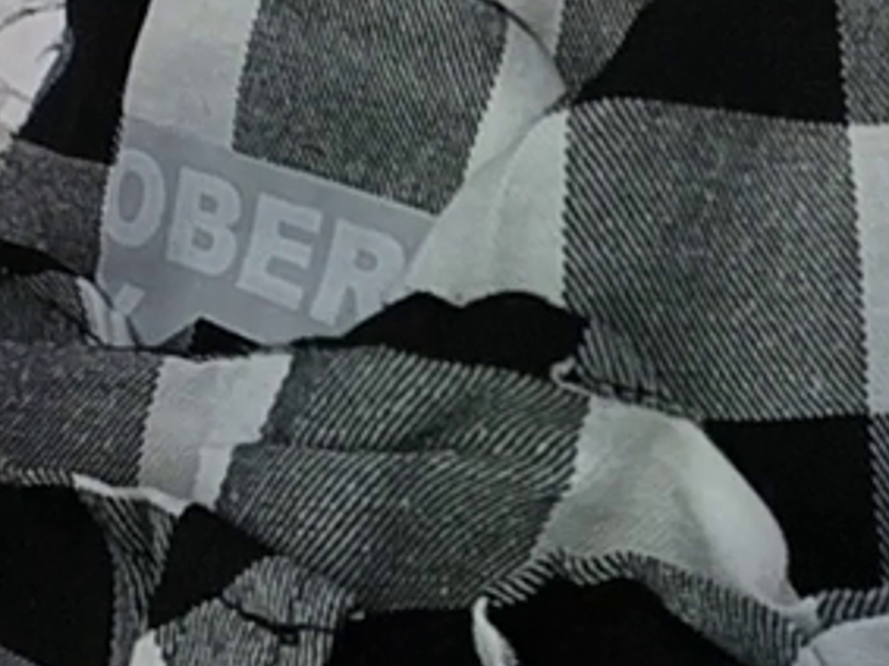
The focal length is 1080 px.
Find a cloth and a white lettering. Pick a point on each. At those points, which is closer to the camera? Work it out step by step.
Cloth: pixel (548, 460), depth ≈ 11.3 cm
White lettering: pixel (212, 202), depth ≈ 16.3 cm
Comparison: 11.3 < 16.3
Closer: cloth
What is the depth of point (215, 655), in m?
0.11
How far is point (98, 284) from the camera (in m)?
0.17
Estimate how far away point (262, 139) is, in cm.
15.7
